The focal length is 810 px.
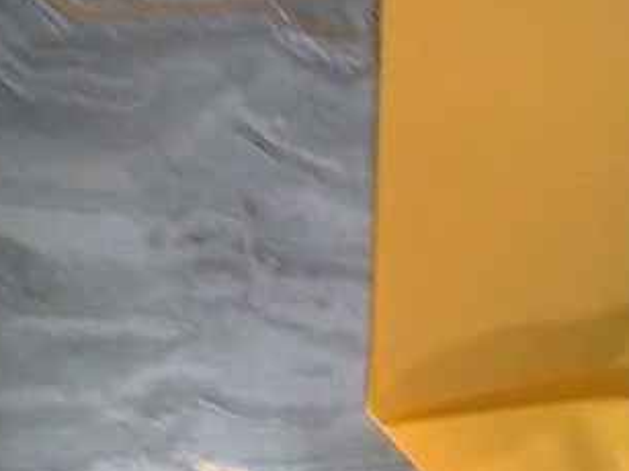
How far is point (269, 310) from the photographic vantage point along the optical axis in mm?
136

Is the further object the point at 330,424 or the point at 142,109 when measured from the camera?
the point at 330,424

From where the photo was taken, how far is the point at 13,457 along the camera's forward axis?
0.368ft

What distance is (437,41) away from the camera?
15.3cm

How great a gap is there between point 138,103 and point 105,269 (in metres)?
0.024

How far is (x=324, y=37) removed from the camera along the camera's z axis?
0.138 metres

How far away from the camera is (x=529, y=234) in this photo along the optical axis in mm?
174

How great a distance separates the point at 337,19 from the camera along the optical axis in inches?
5.46

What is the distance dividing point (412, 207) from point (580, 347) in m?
0.067

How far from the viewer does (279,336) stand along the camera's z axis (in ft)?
0.451

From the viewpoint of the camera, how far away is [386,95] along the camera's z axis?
0.481ft

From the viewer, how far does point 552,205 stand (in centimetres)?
17.8

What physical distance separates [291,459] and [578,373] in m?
0.084

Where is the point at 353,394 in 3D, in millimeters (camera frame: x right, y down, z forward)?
(7, 30, 149)

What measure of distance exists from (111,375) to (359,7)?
74mm

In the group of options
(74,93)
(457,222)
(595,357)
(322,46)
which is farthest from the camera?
(595,357)

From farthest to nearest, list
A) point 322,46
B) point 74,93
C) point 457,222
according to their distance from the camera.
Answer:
point 457,222
point 322,46
point 74,93

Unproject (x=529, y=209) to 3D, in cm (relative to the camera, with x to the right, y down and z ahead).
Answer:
(4.6, -0.5, 17.3)

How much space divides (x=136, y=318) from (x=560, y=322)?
0.105 meters

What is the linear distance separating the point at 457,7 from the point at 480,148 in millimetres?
27

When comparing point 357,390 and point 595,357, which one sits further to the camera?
point 595,357

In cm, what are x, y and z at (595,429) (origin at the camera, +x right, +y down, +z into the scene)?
(6.9, 4.7, 19.0)

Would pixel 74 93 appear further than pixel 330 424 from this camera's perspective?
No
